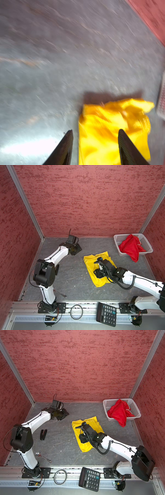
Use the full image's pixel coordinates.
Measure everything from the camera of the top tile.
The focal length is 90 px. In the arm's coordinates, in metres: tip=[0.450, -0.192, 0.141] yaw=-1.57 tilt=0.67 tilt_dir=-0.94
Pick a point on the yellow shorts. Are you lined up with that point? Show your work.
Yellow shorts: at (113, 128)
Going straight down, the gripper lands at: (62, 102)
Offset right in the picture ≈ 0.101 m
Offset up in the picture ≈ -0.063 m
Picture right, in the arm's axes = (cos(yaw), sin(yaw)) = (cos(-1.57), sin(-1.57)) = (0.001, -1.000)
Picture up, in the arm's axes = (-sin(yaw), cos(yaw)) = (1.000, 0.001)
Move = offset right × picture right + offset up × picture up = 0.101 × (0.001, -1.000) + (-0.063) × (1.000, 0.001) = (-0.063, -0.101) m
Goal = tip + move = (0.450, -0.192) + (-0.063, -0.101) = (0.387, -0.293) m
Length of the move = √((-0.063)² + (-0.101)²) = 0.119 m
Lined up (within 0.02 m)? 0.119 ≥ 0.02, so no
